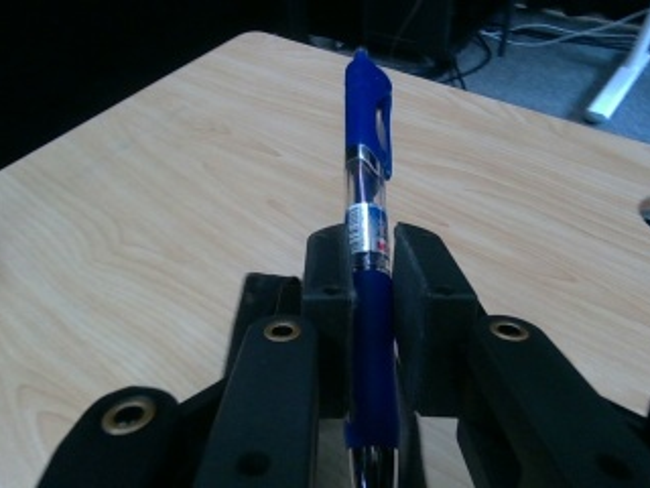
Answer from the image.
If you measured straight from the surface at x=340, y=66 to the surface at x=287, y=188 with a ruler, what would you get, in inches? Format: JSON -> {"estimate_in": 8.8}
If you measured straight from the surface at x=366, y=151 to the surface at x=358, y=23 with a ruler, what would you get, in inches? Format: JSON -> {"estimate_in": 63.4}
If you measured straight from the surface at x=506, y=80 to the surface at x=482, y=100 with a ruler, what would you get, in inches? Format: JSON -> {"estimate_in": 51.5}
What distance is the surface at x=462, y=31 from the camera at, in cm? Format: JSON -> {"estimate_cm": 162.3}
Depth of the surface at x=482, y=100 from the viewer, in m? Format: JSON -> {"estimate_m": 0.466}
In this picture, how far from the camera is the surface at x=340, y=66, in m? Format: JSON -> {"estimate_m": 0.539}
